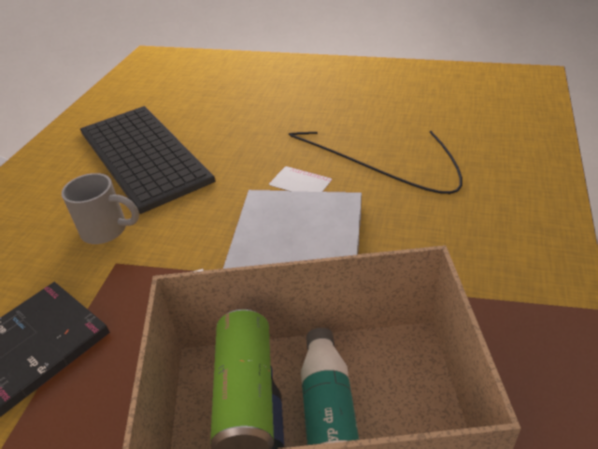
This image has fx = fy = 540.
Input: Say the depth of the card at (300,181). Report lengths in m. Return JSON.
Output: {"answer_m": 0.861}
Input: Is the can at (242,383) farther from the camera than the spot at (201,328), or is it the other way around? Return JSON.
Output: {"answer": "spot at (201,328)"}
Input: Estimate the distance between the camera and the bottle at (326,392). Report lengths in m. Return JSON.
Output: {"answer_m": 0.516}
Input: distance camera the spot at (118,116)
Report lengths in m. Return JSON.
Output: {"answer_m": 1.029}
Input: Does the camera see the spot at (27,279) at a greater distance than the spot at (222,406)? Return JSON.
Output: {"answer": true}
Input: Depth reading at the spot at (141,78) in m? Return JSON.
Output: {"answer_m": 1.187}
